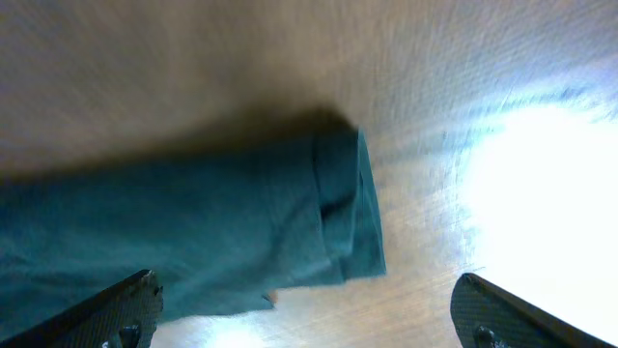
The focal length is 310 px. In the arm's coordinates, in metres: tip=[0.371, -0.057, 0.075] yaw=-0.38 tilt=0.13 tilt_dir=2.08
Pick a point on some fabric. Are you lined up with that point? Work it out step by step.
Fabric: pixel (252, 222)
Spot straight below the gripper: (320, 192)
Offset right in the picture ≈ -0.038 m
Offset up in the picture ≈ -0.021 m
Picture right, in the arm's axes = (cos(yaw), sin(yaw)) = (cos(-0.38), sin(-0.38)) = (0.929, -0.371)
Picture up, in the arm's axes = (-sin(yaw), cos(yaw)) = (0.371, 0.929)
Move = offset right × picture right + offset up × picture up = -0.038 × (0.929, -0.371) + (-0.021) × (0.371, 0.929) = (-0.043, -0.005) m
Target = tip + move = (0.371, -0.057) + (-0.043, -0.005) = (0.328, -0.062) m
Length of the move = √((-0.043)² + (-0.005)²) = 0.043 m
Lined up (within 0.02 m)? 0.043 ≥ 0.02, so no
